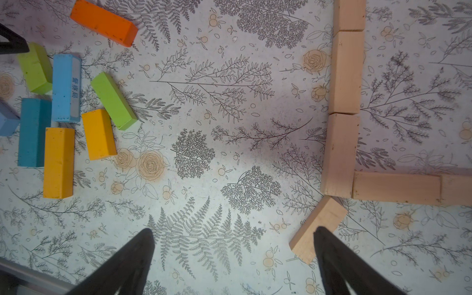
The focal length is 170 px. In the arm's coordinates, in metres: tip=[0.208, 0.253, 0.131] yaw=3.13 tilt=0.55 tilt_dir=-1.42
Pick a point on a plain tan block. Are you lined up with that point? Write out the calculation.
Plain tan block: pixel (328, 214)
Spot straight below the gripper: (243, 193)
Error right in the picture ≈ 0.100 m
Error up in the picture ≈ -0.017 m
Picture right, in the arm's axes = (cos(yaw), sin(yaw)) = (cos(3.13), sin(3.13)) = (-1.000, 0.012)
Picture up, in the arm's axes = (-sin(yaw), cos(yaw)) = (-0.012, -1.000)
Move = error right * picture right + error up * picture up = 0.100 * (-1.000, 0.012) + (-0.017) * (-0.012, -1.000) = (-0.100, 0.018) m
Target = tip + move = (0.208, 0.253) + (-0.100, 0.018) = (0.108, 0.271) m
Length of the move = sqrt((-0.100)^2 + 0.018^2) = 0.102 m
Lined up (within 0.02 m)? 0.102 >= 0.02, so no
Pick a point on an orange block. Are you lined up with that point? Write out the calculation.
Orange block: pixel (89, 15)
Spot straight below the gripper: (243, 193)
Error right in the picture ≈ -0.212 m
Error up in the picture ≈ 0.225 m
Picture right, in the arm's axes = (cos(yaw), sin(yaw)) = (cos(3.13), sin(3.13)) = (-1.000, 0.012)
Picture up, in the arm's axes = (-sin(yaw), cos(yaw)) = (-0.012, -1.000)
Move = error right * picture right + error up * picture up = -0.212 * (-1.000, 0.012) + 0.225 * (-0.012, -1.000) = (0.209, -0.228) m
Target = tip + move = (0.208, 0.253) + (0.209, -0.228) = (0.417, 0.025) m
Length of the move = sqrt(0.209^2 + (-0.228)^2) = 0.309 m
Lined up (within 0.02 m)? 0.309 >= 0.02, so no
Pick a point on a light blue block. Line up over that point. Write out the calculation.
Light blue block: pixel (67, 64)
Spot straight below the gripper: (243, 193)
Error right in the picture ≈ -0.244 m
Error up in the picture ≈ 0.164 m
Picture right, in the arm's axes = (cos(yaw), sin(yaw)) = (cos(3.13), sin(3.13)) = (-1.000, 0.012)
Picture up, in the arm's axes = (-sin(yaw), cos(yaw)) = (-0.012, -1.000)
Move = error right * picture right + error up * picture up = -0.244 * (-1.000, 0.012) + 0.164 * (-0.012, -1.000) = (0.242, -0.167) m
Target = tip + move = (0.208, 0.253) + (0.242, -0.167) = (0.450, 0.086) m
Length of the move = sqrt(0.242^2 + (-0.167)^2) = 0.294 m
Already lined up (within 0.02 m)? 0.294 >= 0.02, so no
